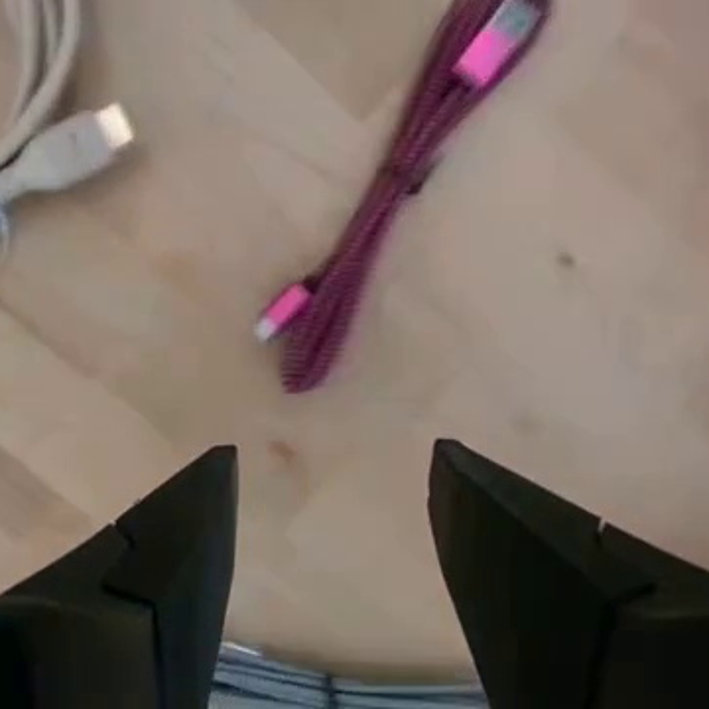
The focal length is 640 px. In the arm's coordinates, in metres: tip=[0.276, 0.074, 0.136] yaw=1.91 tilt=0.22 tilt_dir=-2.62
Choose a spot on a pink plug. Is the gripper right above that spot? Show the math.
Pink plug: at (290, 302)
Going straight down, the gripper lands at: (311, 361)
Gap right in the picture ≈ -0.008 m
Gap up in the picture ≈ 0.022 m
Picture right, in the arm's axes = (cos(yaw), sin(yaw)) = (cos(1.91), sin(1.91)) = (-0.333, 0.943)
Picture up, in the arm's axes = (-sin(yaw), cos(yaw)) = (-0.943, -0.333)
Move = gap right · picture right + gap up · picture up = -0.008 · (-0.333, 0.943) + 0.022 · (-0.943, -0.333) = (-0.018, -0.015) m
New position = tip + move = (0.276, 0.074) + (-0.018, -0.015) = (0.258, 0.059) m
Length of the move = √((-0.018)² + (-0.015)²) = 0.023 m
Lined up (within 0.02 m)? 0.023 ≥ 0.02, so no
